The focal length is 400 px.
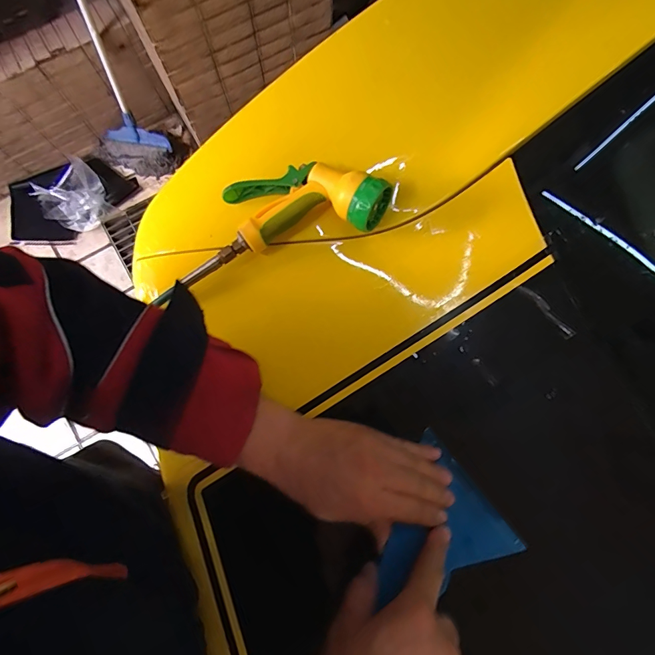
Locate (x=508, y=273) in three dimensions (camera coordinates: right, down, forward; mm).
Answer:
(196, -58, 437)

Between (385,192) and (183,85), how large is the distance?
1262mm

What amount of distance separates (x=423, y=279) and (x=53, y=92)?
184.1 centimetres

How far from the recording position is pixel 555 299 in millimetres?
420

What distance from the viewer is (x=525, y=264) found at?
43.4 cm

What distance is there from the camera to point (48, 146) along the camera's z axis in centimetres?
173.6

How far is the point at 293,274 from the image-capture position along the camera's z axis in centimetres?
47.9

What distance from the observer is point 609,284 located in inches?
16.02

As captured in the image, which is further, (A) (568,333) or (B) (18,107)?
(B) (18,107)

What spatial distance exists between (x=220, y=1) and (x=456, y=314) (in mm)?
1265

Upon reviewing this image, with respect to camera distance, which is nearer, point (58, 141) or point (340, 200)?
point (340, 200)

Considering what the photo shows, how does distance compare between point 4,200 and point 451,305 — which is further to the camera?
point 4,200

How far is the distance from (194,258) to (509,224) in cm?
37.1

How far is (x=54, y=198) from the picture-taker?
175.4 centimetres

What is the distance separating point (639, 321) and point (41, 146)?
7.071 ft

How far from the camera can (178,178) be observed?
1.698ft

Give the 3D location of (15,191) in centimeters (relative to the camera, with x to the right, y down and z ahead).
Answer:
(-143.3, -62.5, 185.6)

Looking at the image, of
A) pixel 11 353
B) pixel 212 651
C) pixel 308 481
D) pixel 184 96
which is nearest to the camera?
pixel 11 353

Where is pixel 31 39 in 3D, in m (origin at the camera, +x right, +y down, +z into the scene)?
(-1.106, -1.076, 1.507)

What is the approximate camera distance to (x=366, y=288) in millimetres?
471

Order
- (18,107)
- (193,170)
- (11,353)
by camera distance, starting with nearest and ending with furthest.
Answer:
(11,353)
(193,170)
(18,107)

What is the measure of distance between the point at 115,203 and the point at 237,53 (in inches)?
32.73

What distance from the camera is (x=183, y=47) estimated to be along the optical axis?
1.25m
